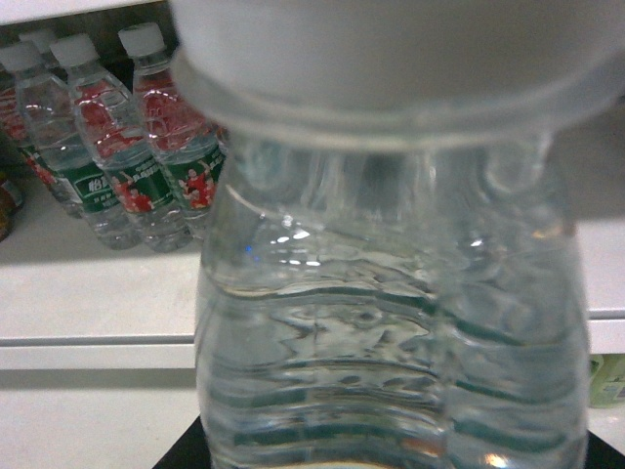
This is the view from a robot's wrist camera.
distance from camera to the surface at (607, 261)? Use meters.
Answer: 0.342
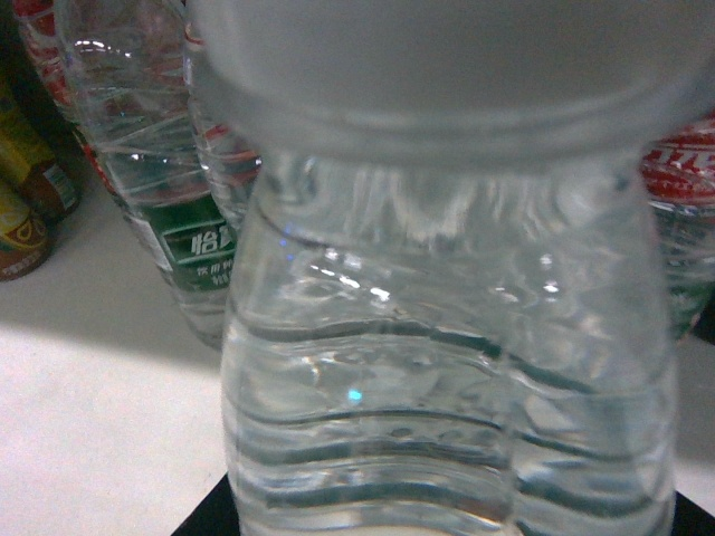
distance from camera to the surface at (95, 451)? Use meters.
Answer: 0.239
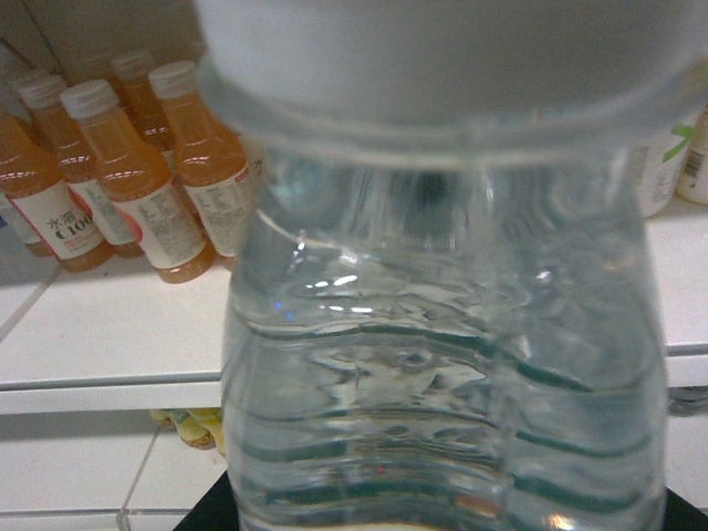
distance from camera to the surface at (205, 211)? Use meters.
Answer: 0.408
